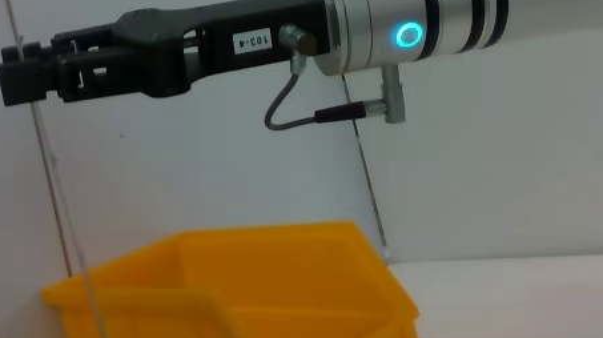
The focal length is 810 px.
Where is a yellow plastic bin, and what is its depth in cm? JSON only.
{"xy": [284, 300], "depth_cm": 60.0}
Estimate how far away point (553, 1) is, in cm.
39.3
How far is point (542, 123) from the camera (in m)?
0.774
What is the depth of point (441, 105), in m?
0.838
